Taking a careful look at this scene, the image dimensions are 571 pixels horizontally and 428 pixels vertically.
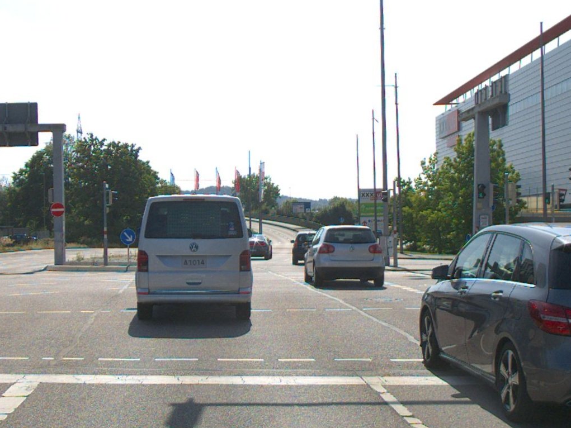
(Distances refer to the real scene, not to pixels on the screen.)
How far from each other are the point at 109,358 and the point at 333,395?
3.12 m

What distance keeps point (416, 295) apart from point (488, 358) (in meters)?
9.38

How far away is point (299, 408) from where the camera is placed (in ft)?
25.1

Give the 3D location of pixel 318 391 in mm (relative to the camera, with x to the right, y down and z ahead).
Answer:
(304, 1584, 8441)

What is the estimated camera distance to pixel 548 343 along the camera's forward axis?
6645 mm

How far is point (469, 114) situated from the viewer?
36.6 m

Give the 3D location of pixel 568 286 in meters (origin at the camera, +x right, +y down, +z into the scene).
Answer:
(2.07, 0.51, 6.75)

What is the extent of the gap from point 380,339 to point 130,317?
181 inches

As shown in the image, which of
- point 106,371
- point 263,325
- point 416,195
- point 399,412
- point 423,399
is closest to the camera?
point 399,412

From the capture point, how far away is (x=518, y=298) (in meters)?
7.20

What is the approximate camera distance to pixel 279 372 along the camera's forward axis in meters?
9.48

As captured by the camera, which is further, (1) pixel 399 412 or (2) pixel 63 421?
(1) pixel 399 412

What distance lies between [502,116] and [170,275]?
23.2 metres

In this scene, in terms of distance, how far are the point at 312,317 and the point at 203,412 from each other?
7.67 metres

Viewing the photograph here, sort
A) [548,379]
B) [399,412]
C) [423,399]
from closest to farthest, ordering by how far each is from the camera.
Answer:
1. [548,379]
2. [399,412]
3. [423,399]

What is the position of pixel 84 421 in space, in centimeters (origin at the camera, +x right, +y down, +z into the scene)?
(-159, 156, 703)

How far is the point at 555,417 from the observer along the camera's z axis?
21.9ft

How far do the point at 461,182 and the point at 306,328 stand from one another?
4971 cm

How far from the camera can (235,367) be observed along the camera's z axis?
32.1 ft

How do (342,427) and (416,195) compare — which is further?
(416,195)

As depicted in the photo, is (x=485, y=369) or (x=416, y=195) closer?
(x=485, y=369)

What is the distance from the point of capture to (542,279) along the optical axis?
6654 millimetres

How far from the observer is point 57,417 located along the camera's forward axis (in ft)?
23.0
